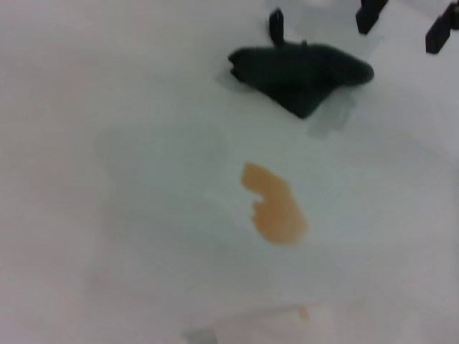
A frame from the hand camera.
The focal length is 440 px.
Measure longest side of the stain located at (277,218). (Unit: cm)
I make the stain located at (277,218) about 7.9 centimetres.
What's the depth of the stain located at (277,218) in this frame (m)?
0.345 metres, roughly.
